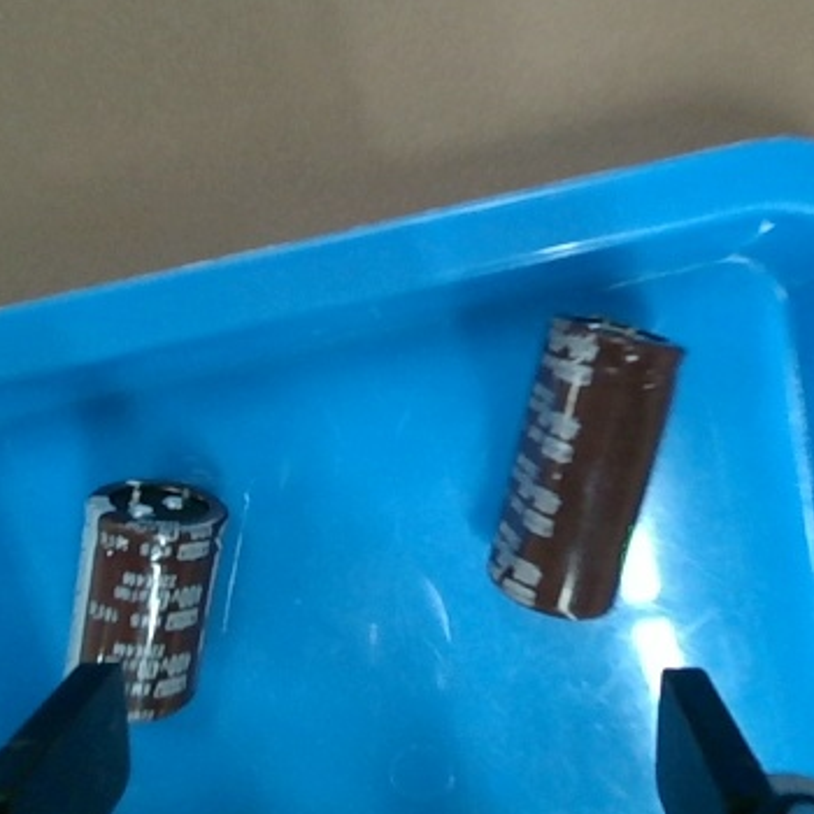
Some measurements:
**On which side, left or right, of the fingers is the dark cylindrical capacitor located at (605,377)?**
Right.

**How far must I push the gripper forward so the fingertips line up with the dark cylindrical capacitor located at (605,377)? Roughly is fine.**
Approximately 1 inch.

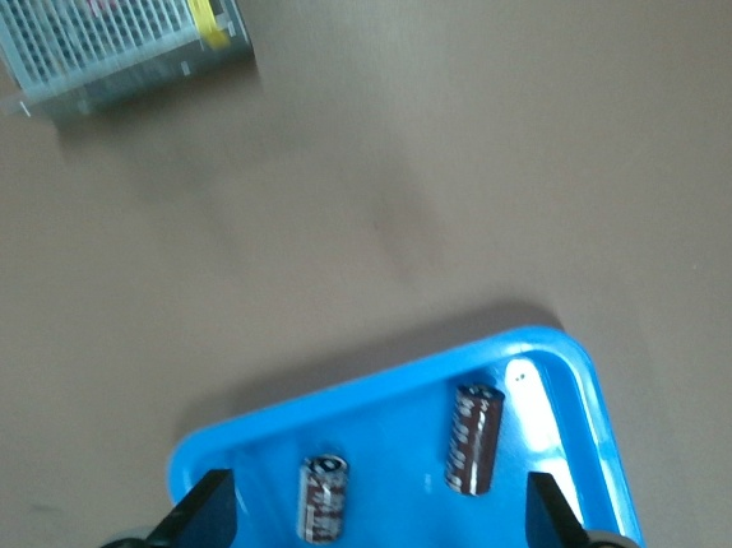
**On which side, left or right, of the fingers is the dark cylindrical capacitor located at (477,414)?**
Right.

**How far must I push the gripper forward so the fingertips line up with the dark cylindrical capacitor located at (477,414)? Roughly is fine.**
Approximately 5 inches.

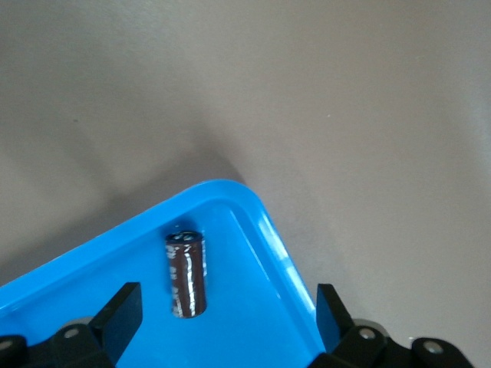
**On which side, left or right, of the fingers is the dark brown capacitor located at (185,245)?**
Left.

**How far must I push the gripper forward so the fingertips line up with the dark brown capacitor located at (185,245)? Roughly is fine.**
Approximately 2 inches.

